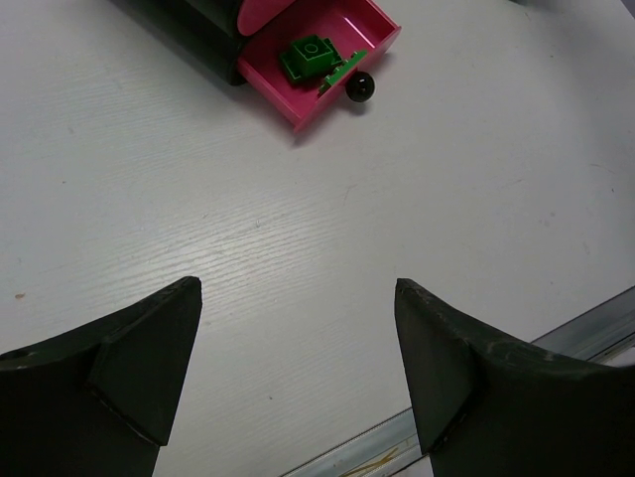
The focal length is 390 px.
how far from the green legos at <311, 57> are the gripper tips right now
No need to be exact. Reply in plain English.
About 31 centimeters.
